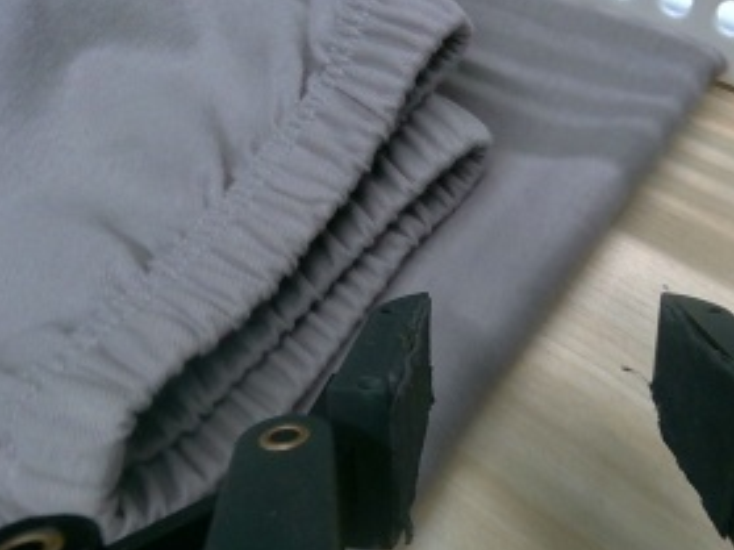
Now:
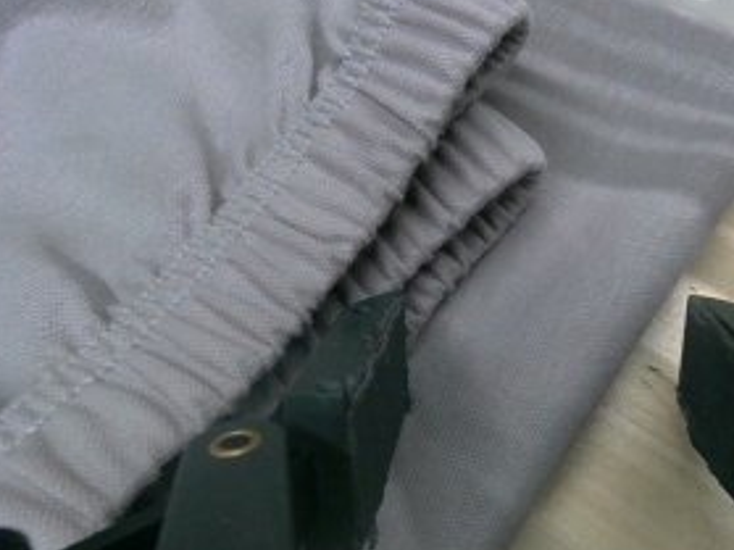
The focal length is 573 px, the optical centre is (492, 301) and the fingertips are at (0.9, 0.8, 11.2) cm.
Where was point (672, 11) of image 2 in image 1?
[600, 11]
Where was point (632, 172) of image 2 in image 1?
[565, 144]
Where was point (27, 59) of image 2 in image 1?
[85, 83]
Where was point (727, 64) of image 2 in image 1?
[646, 52]
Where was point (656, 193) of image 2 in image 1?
[582, 159]
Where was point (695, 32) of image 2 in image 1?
[620, 28]
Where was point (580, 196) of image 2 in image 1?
[523, 166]
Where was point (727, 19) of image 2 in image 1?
[644, 15]
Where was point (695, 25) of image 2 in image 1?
[619, 21]
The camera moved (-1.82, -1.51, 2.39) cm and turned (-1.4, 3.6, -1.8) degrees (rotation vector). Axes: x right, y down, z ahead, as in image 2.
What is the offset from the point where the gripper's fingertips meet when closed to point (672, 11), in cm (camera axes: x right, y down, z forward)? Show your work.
In image 1: (600, 11)
Lens distortion: small
With the camera's turn undone = (600, 11) rotated by (1.4, -3.6, 1.8) degrees = (573, -1)
Shift in x = 573 - 672 = -99 px
Pixels from centre = 573 - 492 = 81 px
Depth = (focal length · move right - pixels from centre · move ahead) / shift = (573 · (-1.82) - 81 · 2.39) / (-99) = (-1042.86 - 193.59) / (-99) = -1236.45 / (-99) = 12.5 cm
Right of the camera = (x - centre x) · depth / focal length = (672 - 492) · 12.5 / 573 = 3.9 cm
Down from the camera = (y - centre y) · depth / focal length = (11 - 301) · 12.5 / 573 = -6.3 cm
From the fingertips = (right, down, depth) - fingertips = (3.9, -6.3, 12.5) - (0.9, 0.8, 11.2) = (3.0, -7.1, 1.3) cm
Between the fingers? no
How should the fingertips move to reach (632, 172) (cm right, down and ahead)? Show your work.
In image 1: (565, 144)
Lens distortion: small
With the camera's turn undone = (565, 144) rotated by (1.4, -3.6, 1.8) degrees = (534, 132)
Shift in x = 534 - 632 = -98 px
Pixels from centre = 534 - 492 = 42 px
Depth = (focal length · move right - pixels from centre · move ahead) / shift = (573 · (-1.82) - 42 · 2.39) / (-98) = (-1042.86 - 100.38) / (-98) = -1143.24 / (-98) = 11.7 cm
Right of the camera = (x - centre x) · depth / focal length = (632 - 492) · 11.7 / 573 = 2.9 cm
Down from the camera = (y - centre y) · depth / focal length = (172 - 301) · 11.7 / 573 = -2.6 cm
From the fingertips = (right, down, depth) - fingertips = (2.9, -2.6, 11.7) - (0.9, 0.8, 11.2) = (2.0, -3.4, 0.5) cm
Between the fingers? no
